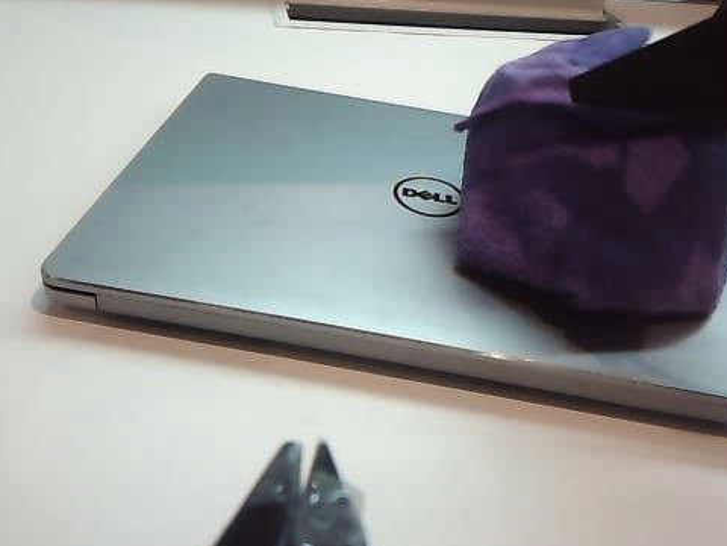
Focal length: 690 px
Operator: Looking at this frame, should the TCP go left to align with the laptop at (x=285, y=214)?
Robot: yes
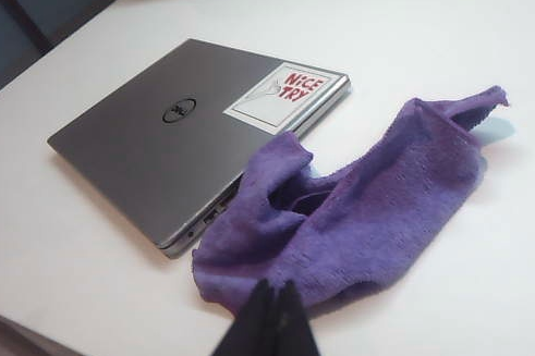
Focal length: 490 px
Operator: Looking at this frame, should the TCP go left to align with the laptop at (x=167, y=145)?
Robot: yes
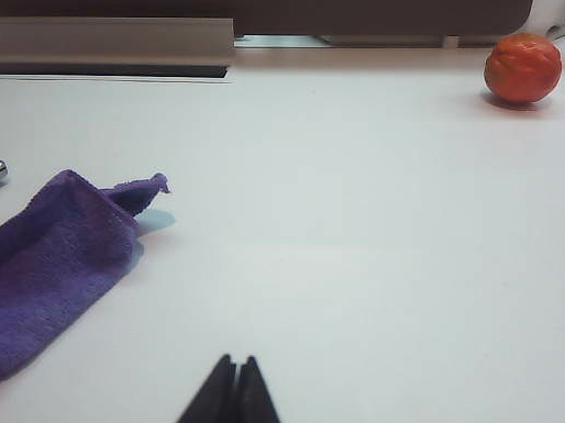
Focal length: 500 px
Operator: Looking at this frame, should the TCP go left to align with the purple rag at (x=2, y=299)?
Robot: yes
